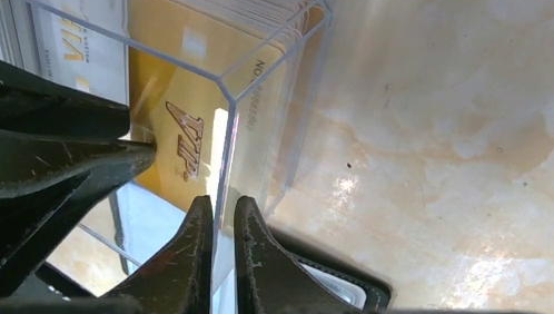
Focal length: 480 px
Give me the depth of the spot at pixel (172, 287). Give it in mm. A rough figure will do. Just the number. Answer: 79
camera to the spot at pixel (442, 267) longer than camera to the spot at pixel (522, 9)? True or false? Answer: True.
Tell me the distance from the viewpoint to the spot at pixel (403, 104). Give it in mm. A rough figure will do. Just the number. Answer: 159
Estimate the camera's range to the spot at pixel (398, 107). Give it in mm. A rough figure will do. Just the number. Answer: 161
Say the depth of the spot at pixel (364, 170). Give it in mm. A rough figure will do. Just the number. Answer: 182
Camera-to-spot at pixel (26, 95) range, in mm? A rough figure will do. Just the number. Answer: 138
